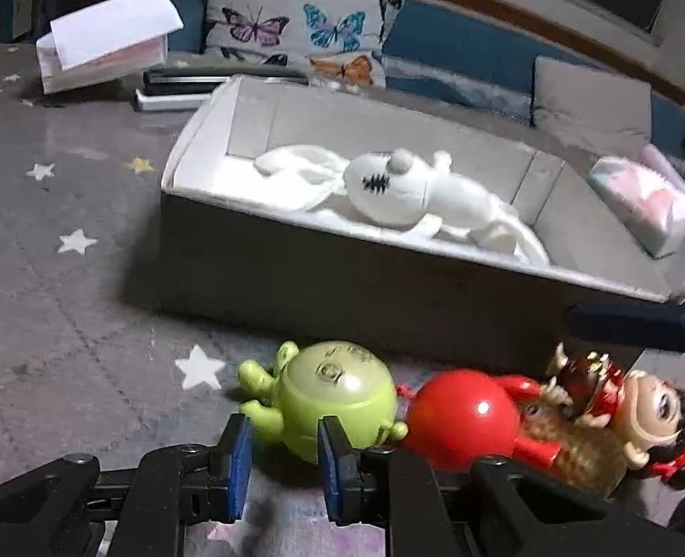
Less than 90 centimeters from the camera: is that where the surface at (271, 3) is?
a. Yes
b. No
b.
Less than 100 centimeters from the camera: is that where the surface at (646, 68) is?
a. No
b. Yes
a.
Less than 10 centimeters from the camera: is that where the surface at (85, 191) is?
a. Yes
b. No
b.
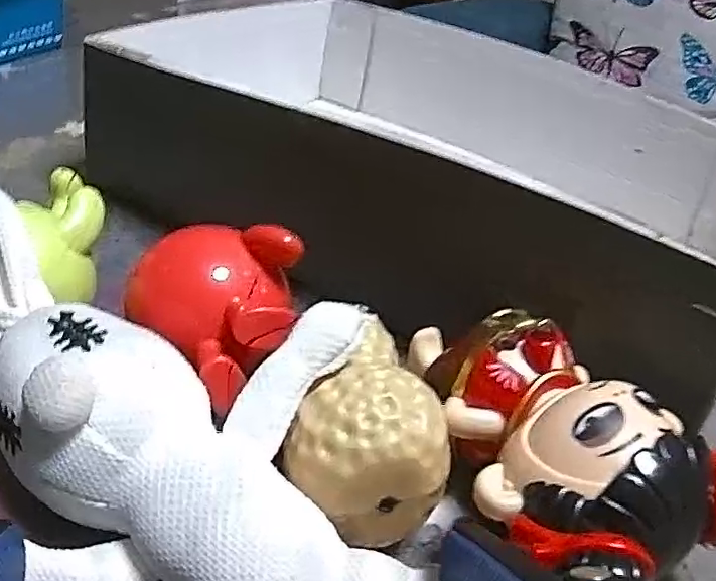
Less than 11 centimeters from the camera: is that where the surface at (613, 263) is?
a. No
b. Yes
a.
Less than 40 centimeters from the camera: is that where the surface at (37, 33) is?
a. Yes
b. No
b.
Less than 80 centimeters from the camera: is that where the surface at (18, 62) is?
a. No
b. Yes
b.
